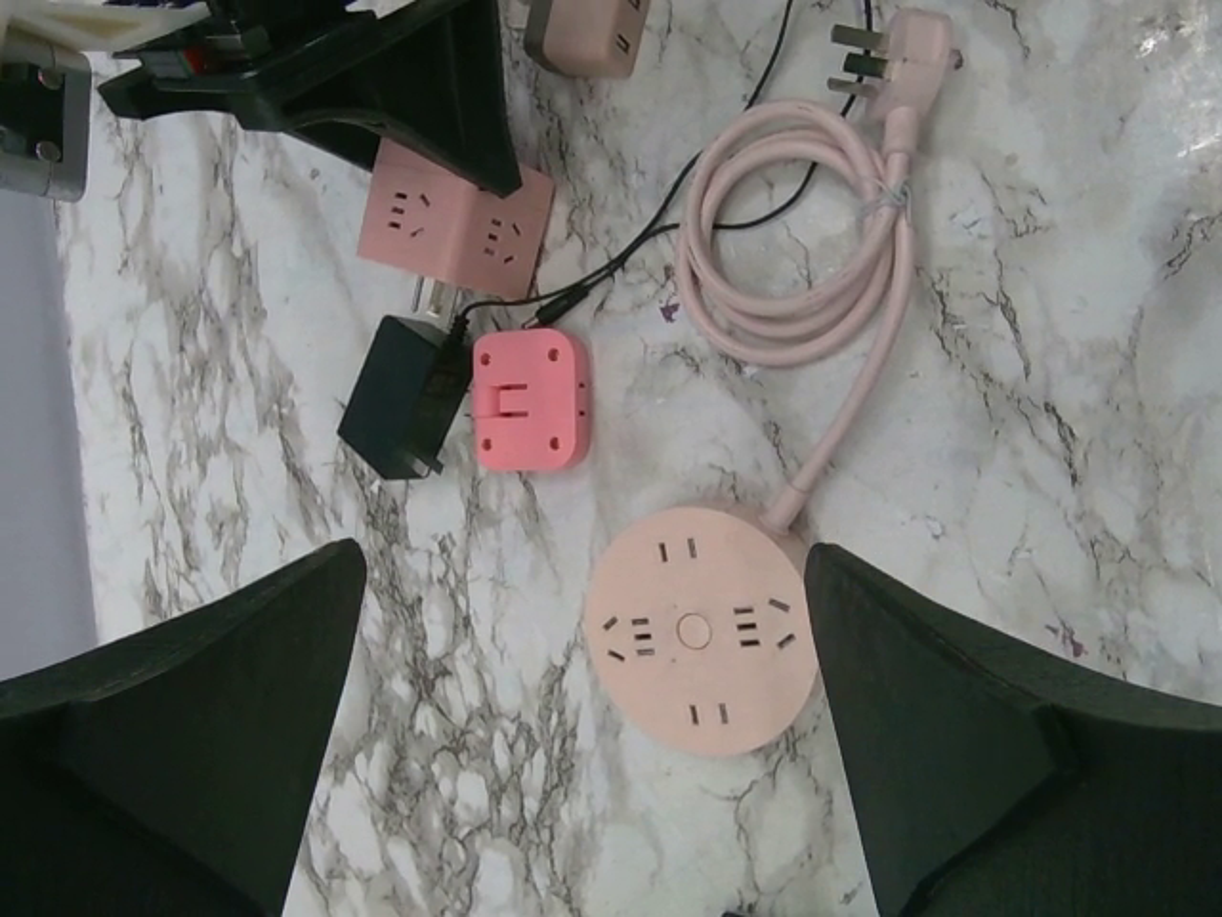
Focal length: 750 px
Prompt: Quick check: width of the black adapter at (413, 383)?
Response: Roughly 53 millimetres.

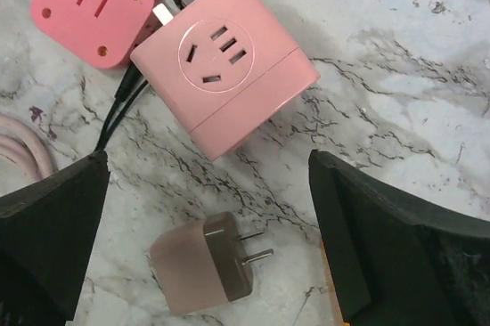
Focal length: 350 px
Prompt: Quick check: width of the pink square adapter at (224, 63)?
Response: Roughly 57 millimetres.

